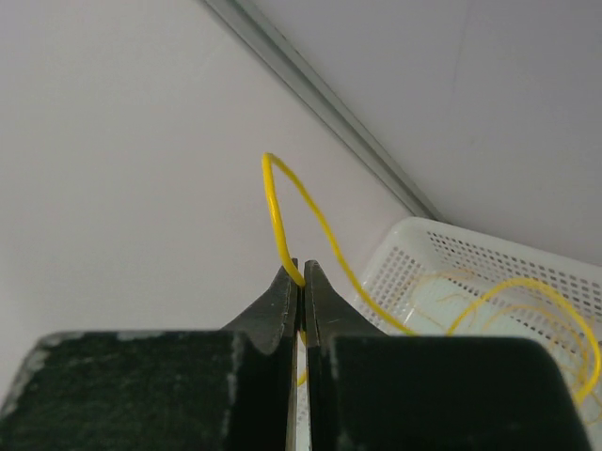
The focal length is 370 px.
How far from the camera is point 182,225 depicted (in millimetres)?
433

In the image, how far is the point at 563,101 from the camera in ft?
0.71

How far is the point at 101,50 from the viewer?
34.0cm

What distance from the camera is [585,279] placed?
1.220 ft

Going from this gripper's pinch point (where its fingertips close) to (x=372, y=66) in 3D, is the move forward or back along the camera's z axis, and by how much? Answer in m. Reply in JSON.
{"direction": "forward", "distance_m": 0.170}

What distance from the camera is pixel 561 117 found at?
22.8 centimetres

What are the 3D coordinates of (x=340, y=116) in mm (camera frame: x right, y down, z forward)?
(44, -138, 458)

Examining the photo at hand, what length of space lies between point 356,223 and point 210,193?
0.23 meters

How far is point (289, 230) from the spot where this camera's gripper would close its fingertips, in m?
0.36

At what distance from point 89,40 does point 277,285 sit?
13.64 inches

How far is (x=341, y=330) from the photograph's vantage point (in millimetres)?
79

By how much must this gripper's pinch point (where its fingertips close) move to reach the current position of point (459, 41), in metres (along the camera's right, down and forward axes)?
(0.097, -0.133, 0.077)

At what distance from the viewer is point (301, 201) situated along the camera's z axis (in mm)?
504

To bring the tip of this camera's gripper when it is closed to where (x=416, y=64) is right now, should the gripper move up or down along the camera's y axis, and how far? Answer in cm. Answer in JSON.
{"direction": "up", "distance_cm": 14.0}

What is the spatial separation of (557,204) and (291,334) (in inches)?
13.17

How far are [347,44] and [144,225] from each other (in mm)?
285

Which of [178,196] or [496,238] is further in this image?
[496,238]

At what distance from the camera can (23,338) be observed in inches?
15.42

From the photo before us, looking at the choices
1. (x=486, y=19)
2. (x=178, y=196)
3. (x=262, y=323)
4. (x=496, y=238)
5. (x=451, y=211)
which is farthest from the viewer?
(x=451, y=211)

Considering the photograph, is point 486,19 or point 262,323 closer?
point 262,323

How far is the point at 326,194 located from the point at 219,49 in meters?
0.23

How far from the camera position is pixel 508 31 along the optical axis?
0.645ft

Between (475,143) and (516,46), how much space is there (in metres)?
0.13

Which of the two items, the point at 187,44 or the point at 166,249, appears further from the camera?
the point at 166,249

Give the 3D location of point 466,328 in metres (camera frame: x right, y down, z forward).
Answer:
(0.227, 0.142, 0.516)

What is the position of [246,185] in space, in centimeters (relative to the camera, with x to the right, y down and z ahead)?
(-7.2, -5.2, 45.7)

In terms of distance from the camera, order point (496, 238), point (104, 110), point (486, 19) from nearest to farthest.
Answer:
point (486, 19)
point (104, 110)
point (496, 238)
